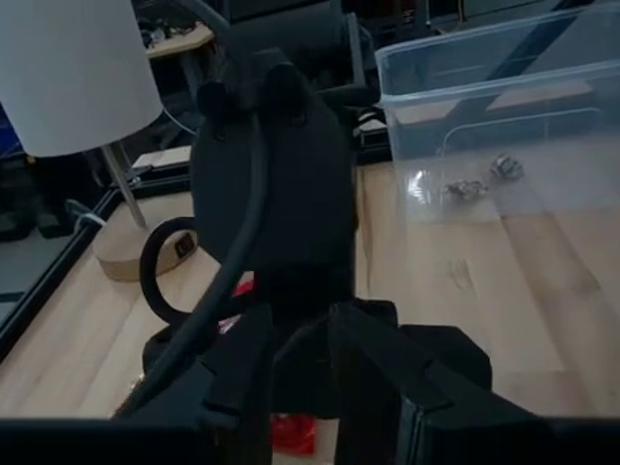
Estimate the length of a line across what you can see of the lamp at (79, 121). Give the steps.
Physical size ~ 14.9 cm
Edges: (24, 149), (155, 84)
Size in the image = sqrt((155 - 24)**2 + (149 - 84)**2) = 146 px
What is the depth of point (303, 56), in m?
0.215
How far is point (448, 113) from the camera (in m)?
0.393
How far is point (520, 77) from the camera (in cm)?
36.3
